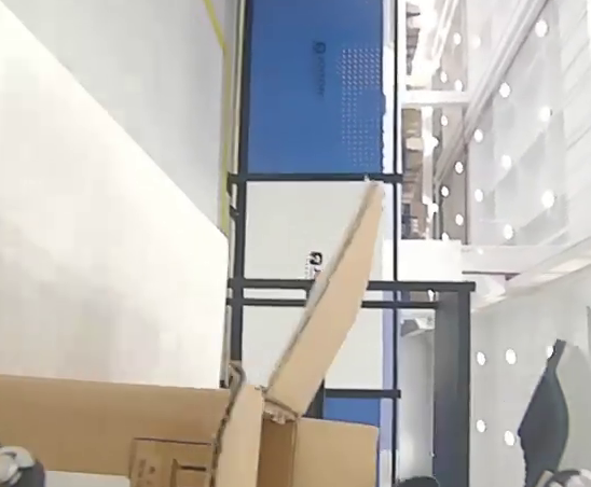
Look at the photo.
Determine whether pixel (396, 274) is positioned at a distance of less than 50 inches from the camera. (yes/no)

No

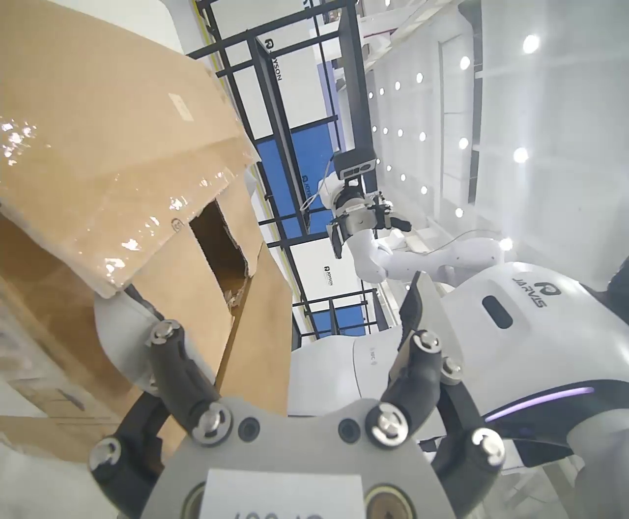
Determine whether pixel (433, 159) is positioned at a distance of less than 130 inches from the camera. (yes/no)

No

